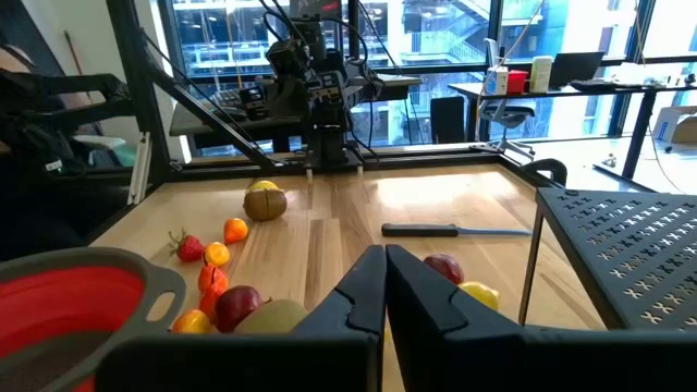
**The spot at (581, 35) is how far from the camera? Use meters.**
3.538 m

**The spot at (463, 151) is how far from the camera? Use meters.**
0.824 m

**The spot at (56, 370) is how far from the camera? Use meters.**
0.295 m

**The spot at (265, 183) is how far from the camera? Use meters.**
0.585 m

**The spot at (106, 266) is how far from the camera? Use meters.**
0.322 m

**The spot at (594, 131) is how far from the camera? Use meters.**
3.792 m

